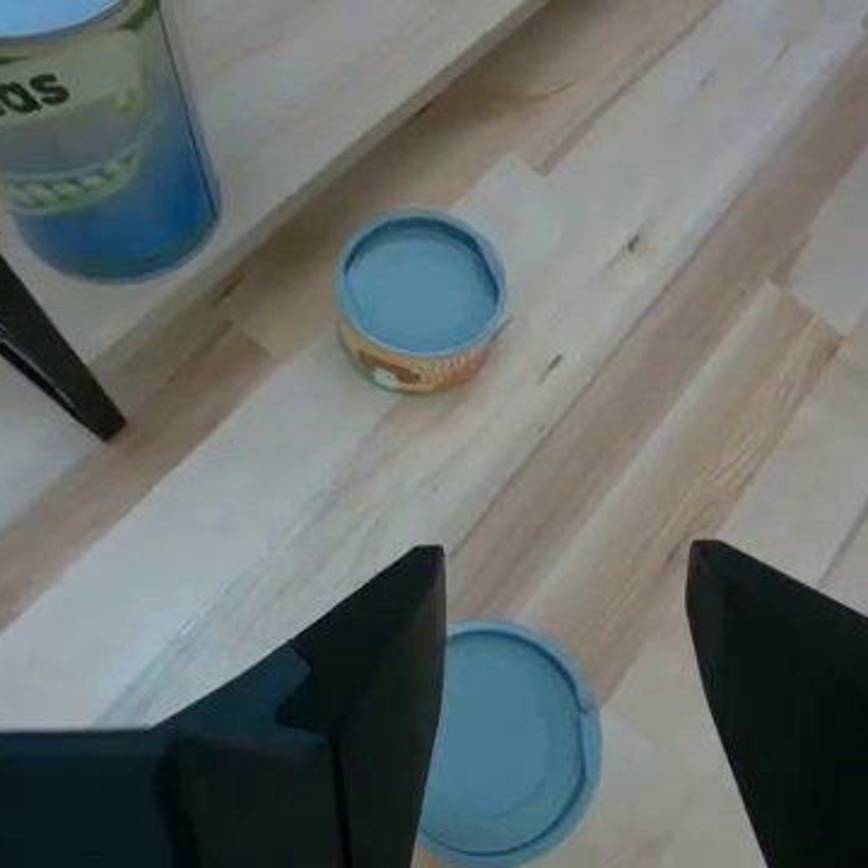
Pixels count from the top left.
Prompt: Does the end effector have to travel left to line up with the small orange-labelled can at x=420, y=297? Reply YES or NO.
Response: YES

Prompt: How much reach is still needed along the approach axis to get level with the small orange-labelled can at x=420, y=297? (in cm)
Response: around 20.3 cm

